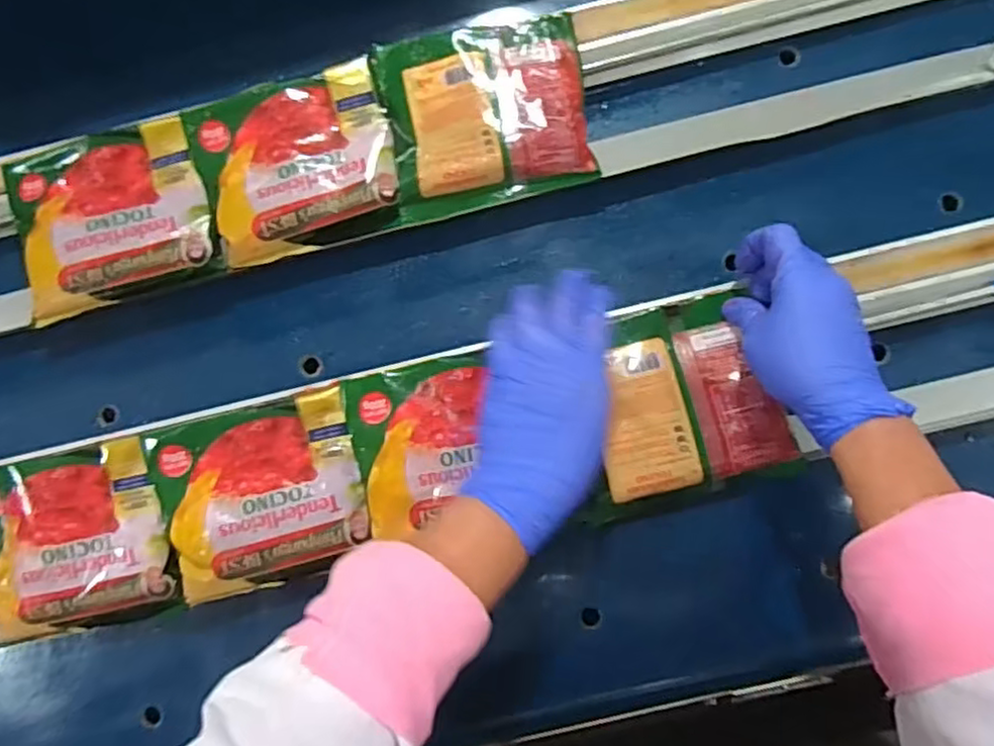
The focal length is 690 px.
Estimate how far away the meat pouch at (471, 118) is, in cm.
51.7
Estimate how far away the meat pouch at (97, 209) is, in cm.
52.3
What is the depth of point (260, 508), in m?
0.474
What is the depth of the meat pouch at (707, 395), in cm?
47.5
